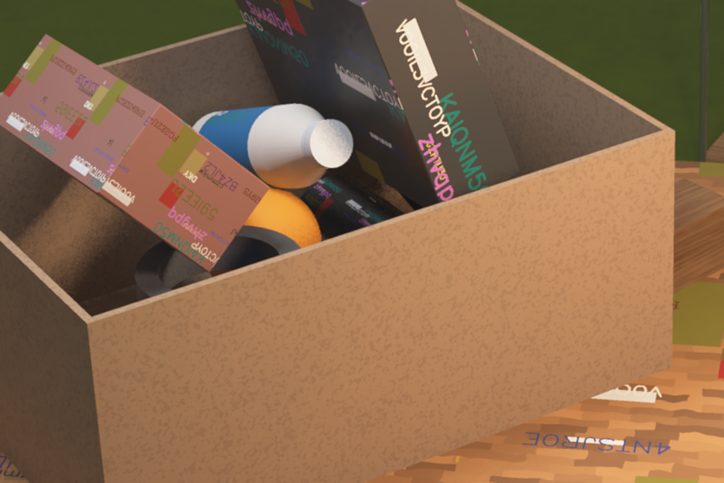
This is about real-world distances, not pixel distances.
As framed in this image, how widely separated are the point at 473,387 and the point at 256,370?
6.33 inches

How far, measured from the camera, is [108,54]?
12.562 feet

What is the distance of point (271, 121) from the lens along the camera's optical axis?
1705 millimetres

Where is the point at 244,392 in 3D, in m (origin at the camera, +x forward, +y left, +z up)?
(1.550, 0.068, -0.087)

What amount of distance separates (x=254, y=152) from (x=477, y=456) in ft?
0.80

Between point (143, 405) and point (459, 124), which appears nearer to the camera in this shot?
point (143, 405)

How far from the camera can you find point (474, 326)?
1.62 m

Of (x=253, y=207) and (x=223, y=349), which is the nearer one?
(x=223, y=349)

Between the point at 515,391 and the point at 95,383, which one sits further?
the point at 515,391

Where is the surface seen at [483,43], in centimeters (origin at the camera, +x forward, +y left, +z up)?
(180.9, -8.2, 13.3)

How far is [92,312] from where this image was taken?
181.8 centimetres

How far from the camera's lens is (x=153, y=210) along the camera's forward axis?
5.231 ft

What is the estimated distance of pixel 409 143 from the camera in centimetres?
164.5

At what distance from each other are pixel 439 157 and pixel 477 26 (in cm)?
18.8

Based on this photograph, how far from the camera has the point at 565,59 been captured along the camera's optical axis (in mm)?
3744

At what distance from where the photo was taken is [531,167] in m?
1.80

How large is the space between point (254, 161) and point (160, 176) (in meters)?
0.14
